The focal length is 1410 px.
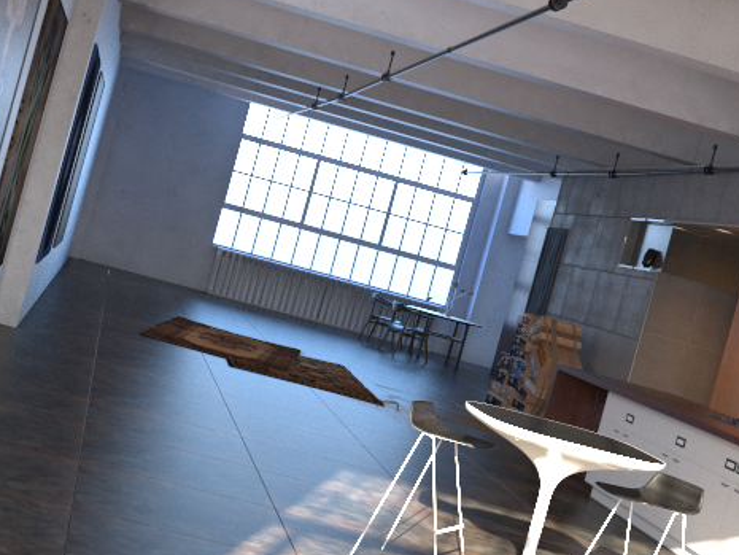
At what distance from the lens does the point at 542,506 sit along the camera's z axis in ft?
20.9

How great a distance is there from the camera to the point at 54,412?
8778 millimetres

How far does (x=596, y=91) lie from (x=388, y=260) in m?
13.4

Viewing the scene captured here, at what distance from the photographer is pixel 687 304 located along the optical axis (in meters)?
16.1

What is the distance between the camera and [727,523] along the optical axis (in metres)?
9.46

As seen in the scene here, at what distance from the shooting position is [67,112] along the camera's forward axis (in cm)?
1250

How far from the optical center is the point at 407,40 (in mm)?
12969

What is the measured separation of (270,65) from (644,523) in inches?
373

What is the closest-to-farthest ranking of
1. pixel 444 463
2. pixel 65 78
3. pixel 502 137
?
1. pixel 444 463
2. pixel 65 78
3. pixel 502 137

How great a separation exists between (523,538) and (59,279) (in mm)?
11709

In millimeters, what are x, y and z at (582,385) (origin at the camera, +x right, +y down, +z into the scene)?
(1954, 992, 13138)

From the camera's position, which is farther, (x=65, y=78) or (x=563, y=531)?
(x=65, y=78)

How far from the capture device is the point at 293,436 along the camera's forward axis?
1064 cm

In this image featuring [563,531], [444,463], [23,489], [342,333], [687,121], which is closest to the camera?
[23,489]

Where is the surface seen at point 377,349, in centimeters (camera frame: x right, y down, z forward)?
(12, 117, 2310)

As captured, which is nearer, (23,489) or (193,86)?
(23,489)

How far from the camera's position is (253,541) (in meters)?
6.80

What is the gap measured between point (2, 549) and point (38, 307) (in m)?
9.62

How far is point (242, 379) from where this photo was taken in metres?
13.5

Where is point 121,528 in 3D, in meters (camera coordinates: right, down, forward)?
(-1.12, 1.13, 6.31)

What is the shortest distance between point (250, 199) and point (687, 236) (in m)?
11.3

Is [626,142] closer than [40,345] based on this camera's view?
No

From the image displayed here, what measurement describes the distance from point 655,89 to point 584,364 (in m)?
5.06
